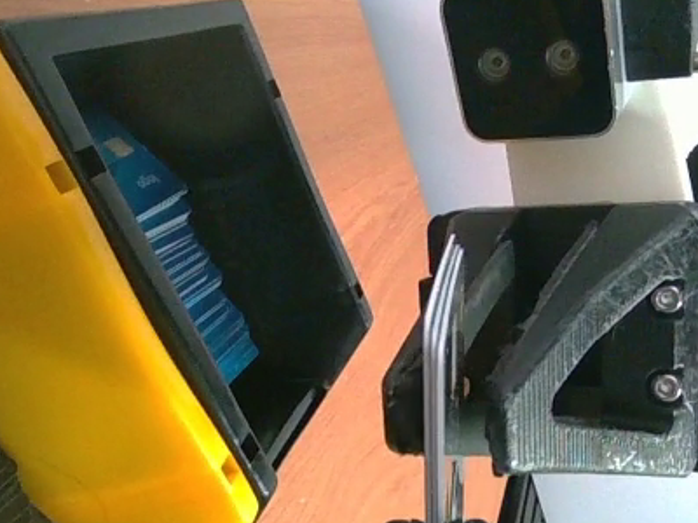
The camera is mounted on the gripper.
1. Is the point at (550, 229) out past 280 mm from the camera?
no
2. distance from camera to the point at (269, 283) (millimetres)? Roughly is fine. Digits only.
298
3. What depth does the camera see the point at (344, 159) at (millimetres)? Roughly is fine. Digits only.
519
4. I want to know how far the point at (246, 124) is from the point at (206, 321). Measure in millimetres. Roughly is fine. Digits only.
80
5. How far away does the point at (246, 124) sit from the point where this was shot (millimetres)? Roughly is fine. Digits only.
276
